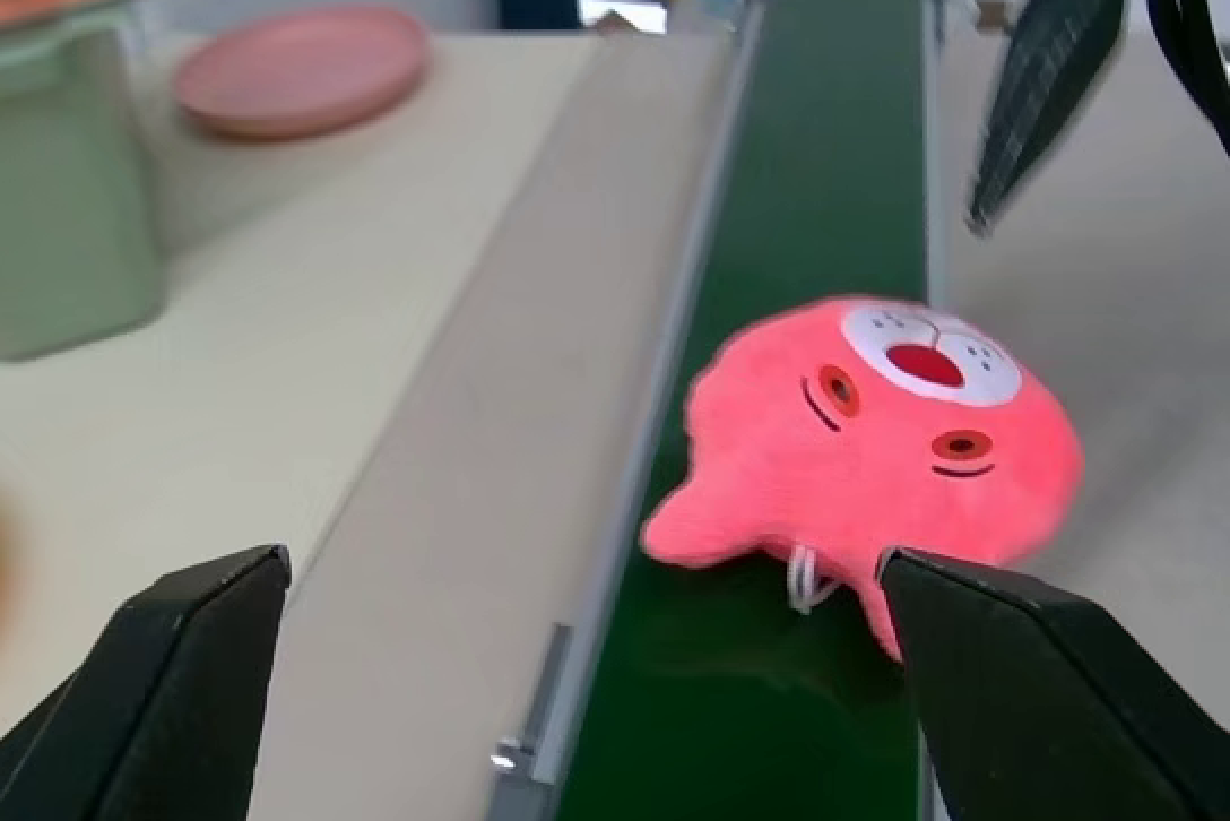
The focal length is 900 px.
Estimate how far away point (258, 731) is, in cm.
9.1
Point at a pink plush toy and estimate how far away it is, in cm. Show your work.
Position in the image: (860, 428)
Edges: (691, 391), (1048, 538)
Span in the image = sqrt((1048 - 691)^2 + (538 - 391)^2) = 386 px
Physical span ≈ 9.8 cm
Depth = focal length * physical span / span in the image = 900 * 9.8 / 386 = 22.8 cm
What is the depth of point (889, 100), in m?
0.43
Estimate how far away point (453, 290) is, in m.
0.48
